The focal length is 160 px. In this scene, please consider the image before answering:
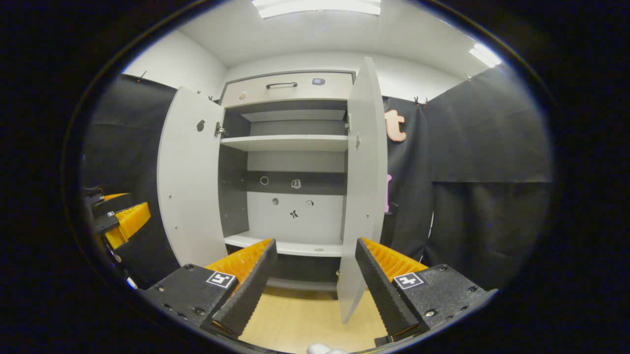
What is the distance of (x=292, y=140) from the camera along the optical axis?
457 millimetres

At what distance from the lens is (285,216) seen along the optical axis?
2.392 ft

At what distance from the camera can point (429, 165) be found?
66.4cm

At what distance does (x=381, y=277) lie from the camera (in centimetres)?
7.2

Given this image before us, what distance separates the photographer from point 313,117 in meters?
0.605

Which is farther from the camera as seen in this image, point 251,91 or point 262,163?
point 262,163

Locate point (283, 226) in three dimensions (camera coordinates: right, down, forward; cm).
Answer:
(-16.1, 25.5, 73.2)

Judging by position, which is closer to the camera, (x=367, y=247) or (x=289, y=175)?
(x=367, y=247)

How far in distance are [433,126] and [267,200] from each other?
975 mm

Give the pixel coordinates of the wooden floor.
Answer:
(304, 319)

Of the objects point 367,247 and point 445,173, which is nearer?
point 367,247

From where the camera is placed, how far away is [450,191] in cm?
57.5

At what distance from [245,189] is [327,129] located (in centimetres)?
49.0

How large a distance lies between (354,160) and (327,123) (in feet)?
1.269

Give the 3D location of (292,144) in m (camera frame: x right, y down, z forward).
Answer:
(-0.077, -0.137, 0.504)

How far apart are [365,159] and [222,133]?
0.489 m

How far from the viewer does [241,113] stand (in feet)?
1.692

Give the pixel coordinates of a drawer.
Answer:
(288, 88)

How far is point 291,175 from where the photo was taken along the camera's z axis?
0.712 metres
